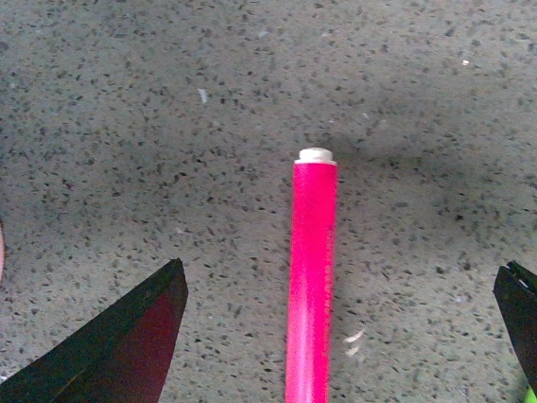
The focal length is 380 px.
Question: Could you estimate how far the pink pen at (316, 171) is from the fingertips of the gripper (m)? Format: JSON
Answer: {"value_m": 0.042}

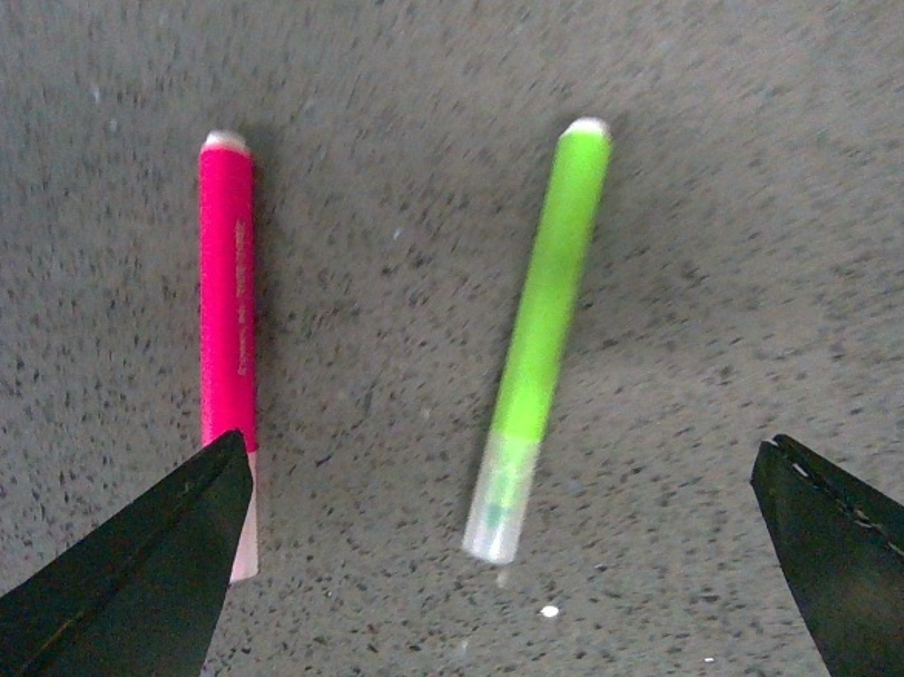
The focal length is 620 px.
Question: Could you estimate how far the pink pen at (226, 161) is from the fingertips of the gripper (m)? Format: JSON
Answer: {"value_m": 0.131}

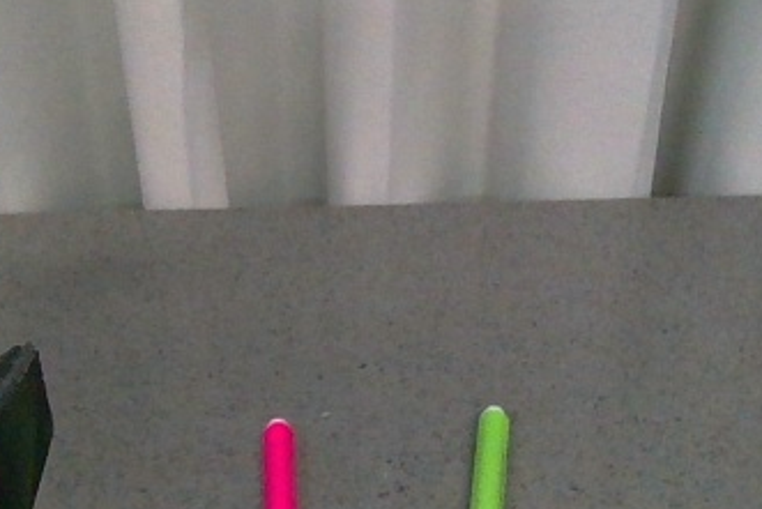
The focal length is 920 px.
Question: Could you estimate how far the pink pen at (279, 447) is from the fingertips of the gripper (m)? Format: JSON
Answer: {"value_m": 0.379}

